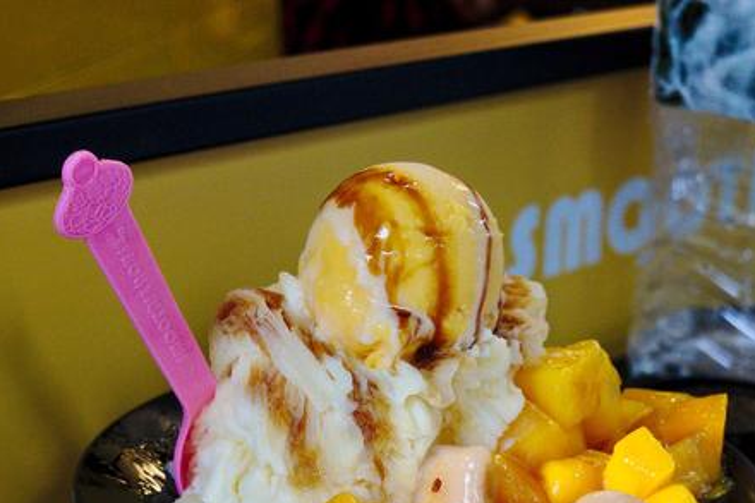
So how far away from us is the shaved ice dessert in this picture in centimeters?
approximately 75 cm
Does the metal bar @ <170, 126> appear closer to the camera than the pink plastic spoon in this picture? Write 1 for yes and 0 for no.
0
What distance separates the yellow mango cube @ <567, 380> from the camera in centimeters?
approximately 77 cm
What's the range from the camera to the spot at <472, 67> in centimeters?
approximately 99 cm
The spot at <71, 301> vs the spot at <258, 351>: is the first one nearer the camera? Write 1 for yes and 0 for no.
0
How far does the camera sit from the spot at <381, 196> in centimeters?
approximately 74 cm
